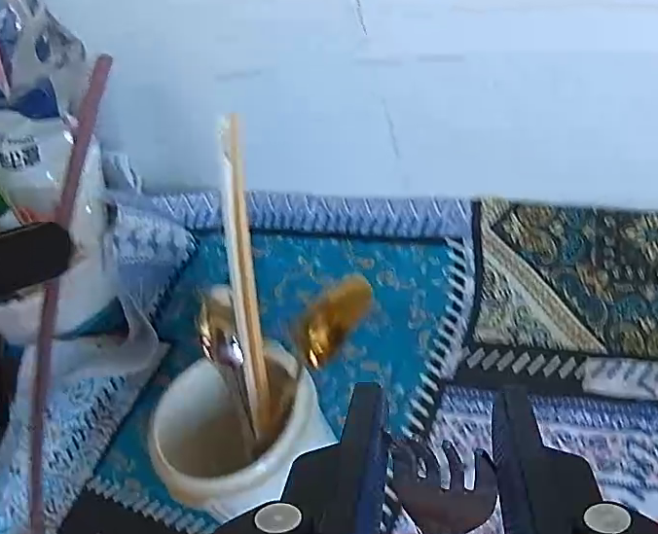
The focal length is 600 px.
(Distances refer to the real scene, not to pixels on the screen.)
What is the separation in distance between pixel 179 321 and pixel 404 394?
0.218 metres

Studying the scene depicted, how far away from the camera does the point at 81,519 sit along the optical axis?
382 millimetres

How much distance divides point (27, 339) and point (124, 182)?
0.152 metres

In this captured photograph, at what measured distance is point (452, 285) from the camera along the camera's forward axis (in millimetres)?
428

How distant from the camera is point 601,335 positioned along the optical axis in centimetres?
36.5

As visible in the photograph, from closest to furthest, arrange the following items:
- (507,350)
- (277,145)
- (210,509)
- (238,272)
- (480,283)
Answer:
(210,509) → (238,272) → (507,350) → (480,283) → (277,145)

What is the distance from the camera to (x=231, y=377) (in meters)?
0.319

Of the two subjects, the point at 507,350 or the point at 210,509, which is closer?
the point at 210,509

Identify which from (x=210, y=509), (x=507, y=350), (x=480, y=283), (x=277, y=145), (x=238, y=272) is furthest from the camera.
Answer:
(x=277, y=145)

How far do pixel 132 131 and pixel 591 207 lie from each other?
0.386m

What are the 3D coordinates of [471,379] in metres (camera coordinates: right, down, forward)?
(0.091, 0.073, 0.375)

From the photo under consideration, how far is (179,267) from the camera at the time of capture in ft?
1.616

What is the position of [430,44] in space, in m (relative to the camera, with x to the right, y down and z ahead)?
(0.058, -0.134, 0.338)

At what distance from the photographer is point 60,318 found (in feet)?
1.410

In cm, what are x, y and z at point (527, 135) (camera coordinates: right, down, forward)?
(12.2, -8.2, 35.2)

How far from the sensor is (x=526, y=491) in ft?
0.273

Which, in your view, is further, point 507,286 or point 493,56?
point 507,286

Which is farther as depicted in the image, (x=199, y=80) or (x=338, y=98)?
(x=199, y=80)

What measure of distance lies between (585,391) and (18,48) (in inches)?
17.01

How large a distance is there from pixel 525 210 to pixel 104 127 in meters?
0.379

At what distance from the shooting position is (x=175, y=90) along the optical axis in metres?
0.454

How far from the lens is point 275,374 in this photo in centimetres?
31.0

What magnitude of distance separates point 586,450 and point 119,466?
1.057ft
